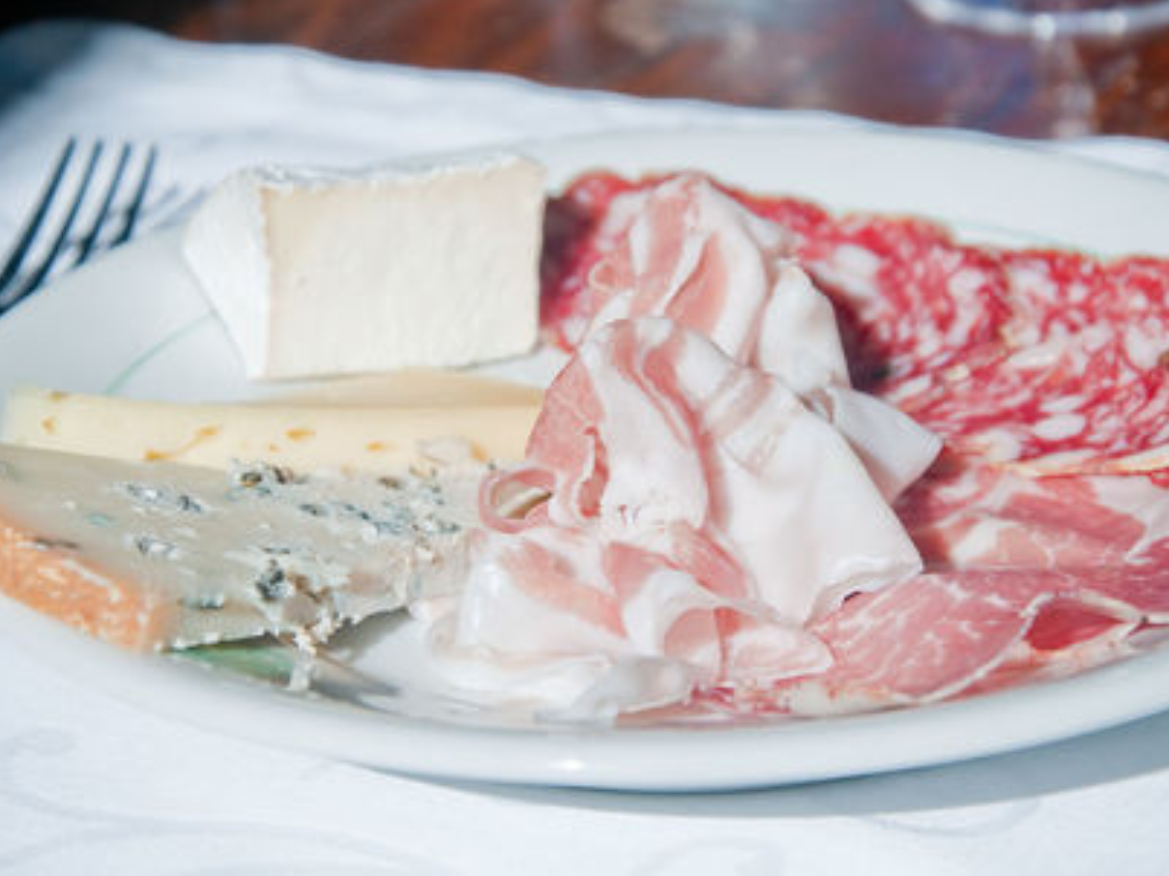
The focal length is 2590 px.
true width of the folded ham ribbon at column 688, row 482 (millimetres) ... 92
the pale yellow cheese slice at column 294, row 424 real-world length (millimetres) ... 103
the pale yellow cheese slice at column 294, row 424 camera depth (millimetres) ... 504
